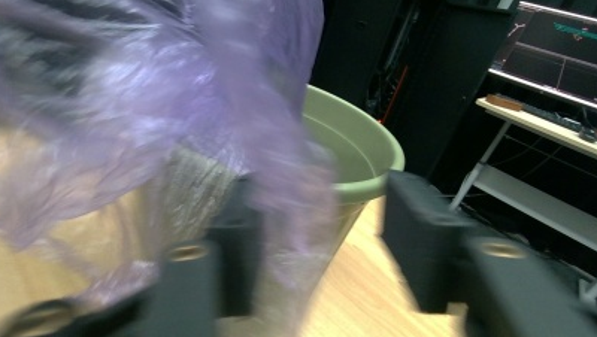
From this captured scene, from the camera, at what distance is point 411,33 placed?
2013 mm

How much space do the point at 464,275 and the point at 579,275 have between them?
2.336m

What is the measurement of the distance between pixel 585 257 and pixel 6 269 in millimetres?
2370

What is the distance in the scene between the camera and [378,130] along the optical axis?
0.937ft

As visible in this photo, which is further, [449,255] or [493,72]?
[493,72]

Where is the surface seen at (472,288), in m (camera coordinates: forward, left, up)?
(0.067, -0.036, -0.025)

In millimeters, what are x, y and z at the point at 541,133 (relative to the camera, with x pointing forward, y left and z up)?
(1336, -1000, 144)

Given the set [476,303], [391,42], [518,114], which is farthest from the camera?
[391,42]

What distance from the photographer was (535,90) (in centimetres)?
160.5

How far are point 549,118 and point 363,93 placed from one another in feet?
2.820

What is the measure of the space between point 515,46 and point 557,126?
0.453m

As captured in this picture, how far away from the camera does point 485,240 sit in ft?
0.229

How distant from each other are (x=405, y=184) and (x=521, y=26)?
1.945 meters

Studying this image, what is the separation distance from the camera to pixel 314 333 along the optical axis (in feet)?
1.047

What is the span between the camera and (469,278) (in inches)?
2.69

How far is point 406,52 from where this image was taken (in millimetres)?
2041

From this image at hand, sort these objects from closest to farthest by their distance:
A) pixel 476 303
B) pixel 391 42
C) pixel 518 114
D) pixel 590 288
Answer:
pixel 476 303, pixel 518 114, pixel 590 288, pixel 391 42

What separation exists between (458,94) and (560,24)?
1.668 ft

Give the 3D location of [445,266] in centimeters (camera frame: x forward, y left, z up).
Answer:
(7.6, -3.4, -2.3)

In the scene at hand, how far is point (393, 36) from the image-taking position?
201.4 cm

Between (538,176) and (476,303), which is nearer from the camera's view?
(476,303)

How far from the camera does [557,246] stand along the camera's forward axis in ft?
6.022

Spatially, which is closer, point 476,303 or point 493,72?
point 476,303
